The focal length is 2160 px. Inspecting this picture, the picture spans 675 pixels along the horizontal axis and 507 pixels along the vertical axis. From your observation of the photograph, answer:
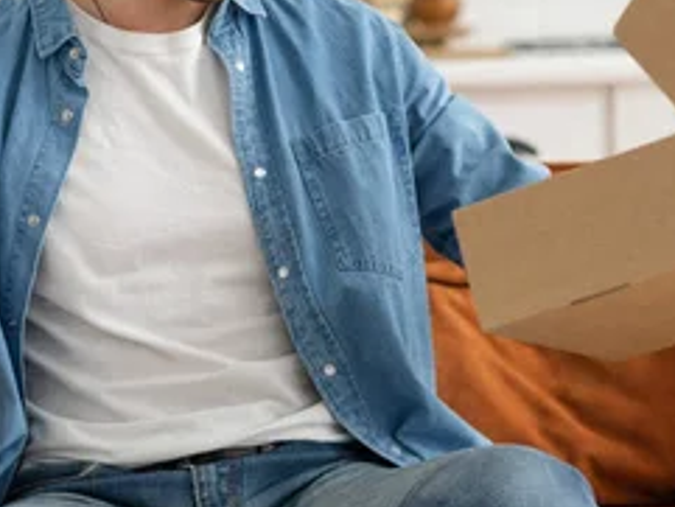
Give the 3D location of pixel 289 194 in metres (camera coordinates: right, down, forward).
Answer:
(-0.05, -0.06, 2.05)

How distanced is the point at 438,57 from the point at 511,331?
2.62 meters

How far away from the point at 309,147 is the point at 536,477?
0.46m

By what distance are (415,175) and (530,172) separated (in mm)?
119

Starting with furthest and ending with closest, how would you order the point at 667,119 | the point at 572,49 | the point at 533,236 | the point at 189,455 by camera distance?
the point at 572,49 > the point at 667,119 > the point at 189,455 > the point at 533,236

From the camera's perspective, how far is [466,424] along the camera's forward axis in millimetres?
2081

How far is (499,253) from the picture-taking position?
1629mm

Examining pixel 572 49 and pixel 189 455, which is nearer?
pixel 189 455

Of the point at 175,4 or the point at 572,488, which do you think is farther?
the point at 175,4

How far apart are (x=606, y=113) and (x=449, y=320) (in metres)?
1.61

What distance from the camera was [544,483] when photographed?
177cm

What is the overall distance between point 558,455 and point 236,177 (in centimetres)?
49

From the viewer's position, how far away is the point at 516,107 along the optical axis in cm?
386

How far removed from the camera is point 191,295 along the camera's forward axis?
6.65ft

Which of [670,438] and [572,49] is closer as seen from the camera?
[670,438]

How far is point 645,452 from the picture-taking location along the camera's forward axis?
2.30 metres

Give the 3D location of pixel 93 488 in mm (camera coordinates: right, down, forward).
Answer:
(-220, 213, 1965)

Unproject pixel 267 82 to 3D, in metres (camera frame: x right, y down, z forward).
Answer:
(-0.07, -0.17, 2.10)

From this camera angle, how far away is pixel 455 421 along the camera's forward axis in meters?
2.06

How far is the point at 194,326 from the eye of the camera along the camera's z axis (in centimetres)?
203

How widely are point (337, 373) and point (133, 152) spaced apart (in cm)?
29

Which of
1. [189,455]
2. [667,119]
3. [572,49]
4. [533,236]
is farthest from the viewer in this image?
[572,49]

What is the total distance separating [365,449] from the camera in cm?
203
